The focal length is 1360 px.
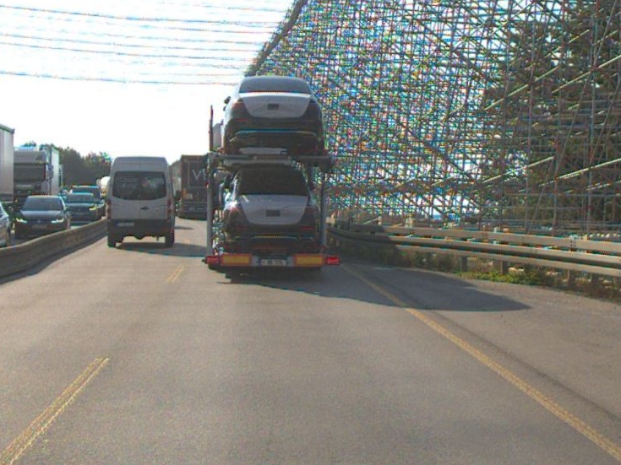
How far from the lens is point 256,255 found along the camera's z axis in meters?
25.7

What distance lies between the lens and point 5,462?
7912 mm

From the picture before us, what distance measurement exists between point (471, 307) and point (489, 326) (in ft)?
8.99

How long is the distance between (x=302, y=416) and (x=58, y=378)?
278 centimetres

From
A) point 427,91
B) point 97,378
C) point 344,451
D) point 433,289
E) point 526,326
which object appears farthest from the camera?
point 427,91

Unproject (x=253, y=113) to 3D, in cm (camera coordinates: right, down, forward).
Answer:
(-104, -209, 2504)

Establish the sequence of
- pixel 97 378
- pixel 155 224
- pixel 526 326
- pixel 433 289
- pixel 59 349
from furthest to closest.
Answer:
pixel 155 224 → pixel 433 289 → pixel 526 326 → pixel 59 349 → pixel 97 378

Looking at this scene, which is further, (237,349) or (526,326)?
(526,326)

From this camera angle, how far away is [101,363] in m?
12.7

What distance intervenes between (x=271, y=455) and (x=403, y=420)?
1.62m

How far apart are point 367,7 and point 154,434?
5753 cm

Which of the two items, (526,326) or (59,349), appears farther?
(526,326)

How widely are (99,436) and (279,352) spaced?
5.13 m

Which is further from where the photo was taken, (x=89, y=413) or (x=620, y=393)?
(x=620, y=393)

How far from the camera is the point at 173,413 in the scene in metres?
9.73

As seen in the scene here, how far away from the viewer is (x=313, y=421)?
946cm

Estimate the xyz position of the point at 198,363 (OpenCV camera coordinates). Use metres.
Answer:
(-1.05, 1.16, 12.80)

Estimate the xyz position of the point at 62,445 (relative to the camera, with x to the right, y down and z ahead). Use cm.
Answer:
(-153, 125, 844)

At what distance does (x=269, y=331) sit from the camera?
1589cm

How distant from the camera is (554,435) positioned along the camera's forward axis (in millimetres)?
8949

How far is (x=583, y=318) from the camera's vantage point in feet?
58.7

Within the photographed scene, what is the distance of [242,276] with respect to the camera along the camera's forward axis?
27.0 metres

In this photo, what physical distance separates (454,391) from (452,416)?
1.38 metres
